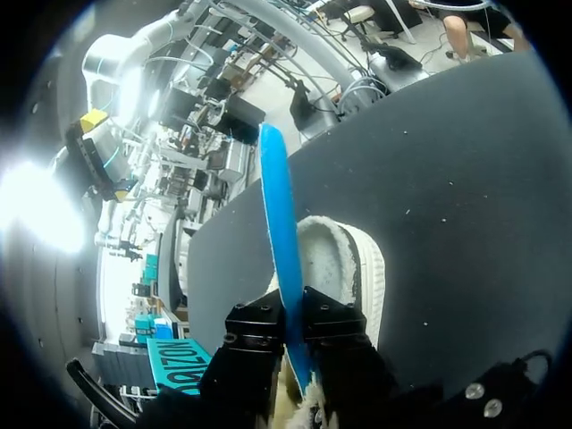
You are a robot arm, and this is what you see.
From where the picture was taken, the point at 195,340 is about 41 cm away.
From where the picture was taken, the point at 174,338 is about 81 cm away.
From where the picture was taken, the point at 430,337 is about 9 cm away.
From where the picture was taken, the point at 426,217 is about 12 cm away.
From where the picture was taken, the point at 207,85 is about 263 cm away.
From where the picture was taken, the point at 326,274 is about 12 cm away.
